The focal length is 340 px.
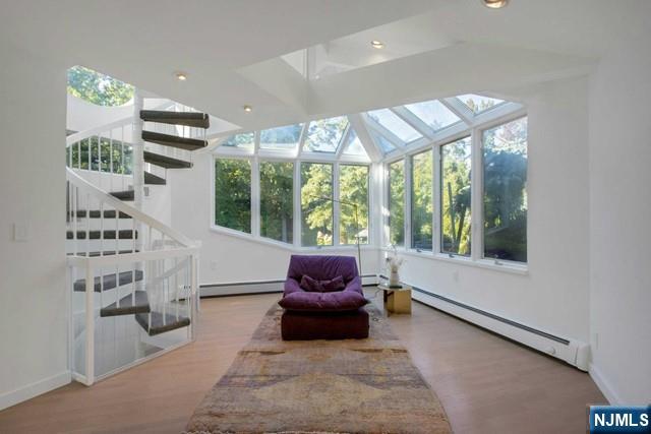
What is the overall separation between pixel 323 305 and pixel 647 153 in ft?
8.75

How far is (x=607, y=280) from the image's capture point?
2.38 metres

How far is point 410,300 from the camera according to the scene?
4508mm

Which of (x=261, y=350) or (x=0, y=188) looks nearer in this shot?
(x=0, y=188)

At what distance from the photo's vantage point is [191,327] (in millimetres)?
3592

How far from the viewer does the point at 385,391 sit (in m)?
2.35

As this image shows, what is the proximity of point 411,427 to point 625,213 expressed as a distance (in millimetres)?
1832

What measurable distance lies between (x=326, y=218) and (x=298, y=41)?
14.2 ft

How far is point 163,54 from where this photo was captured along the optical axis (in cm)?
238

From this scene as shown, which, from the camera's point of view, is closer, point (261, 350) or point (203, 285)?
point (261, 350)

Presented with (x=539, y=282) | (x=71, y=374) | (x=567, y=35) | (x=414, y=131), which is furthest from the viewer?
(x=414, y=131)

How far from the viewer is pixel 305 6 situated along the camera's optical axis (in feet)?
6.20

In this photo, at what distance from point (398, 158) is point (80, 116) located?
4.69 meters

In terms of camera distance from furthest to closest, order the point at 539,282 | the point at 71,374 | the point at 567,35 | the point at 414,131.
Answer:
the point at 414,131 → the point at 539,282 → the point at 71,374 → the point at 567,35

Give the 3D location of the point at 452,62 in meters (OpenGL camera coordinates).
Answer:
(1.05, 1.29, -2.84)

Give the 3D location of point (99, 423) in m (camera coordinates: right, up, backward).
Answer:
(-1.40, -1.28, -2.12)

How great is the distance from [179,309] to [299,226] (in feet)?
9.58

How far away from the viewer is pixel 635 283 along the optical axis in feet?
6.52

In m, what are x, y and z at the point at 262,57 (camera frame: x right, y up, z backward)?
(-0.45, 1.16, -2.48)

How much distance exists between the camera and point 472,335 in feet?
11.9

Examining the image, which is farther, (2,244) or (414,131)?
(414,131)

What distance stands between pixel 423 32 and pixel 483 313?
116 inches

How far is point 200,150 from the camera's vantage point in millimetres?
5660
